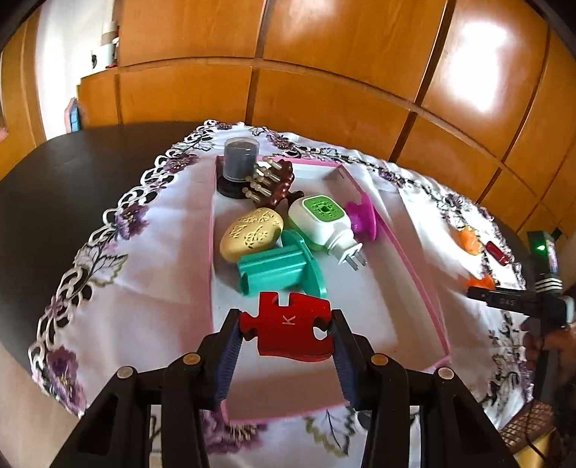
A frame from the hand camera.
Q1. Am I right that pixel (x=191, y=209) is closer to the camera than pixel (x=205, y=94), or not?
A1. yes

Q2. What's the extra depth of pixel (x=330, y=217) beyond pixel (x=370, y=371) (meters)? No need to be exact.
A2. 0.15

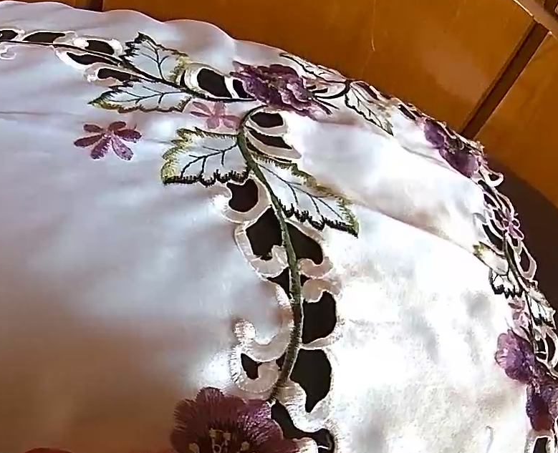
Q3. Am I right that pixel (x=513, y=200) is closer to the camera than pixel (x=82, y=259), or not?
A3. no

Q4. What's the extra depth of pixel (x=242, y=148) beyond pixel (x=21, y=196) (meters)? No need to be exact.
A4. 0.07

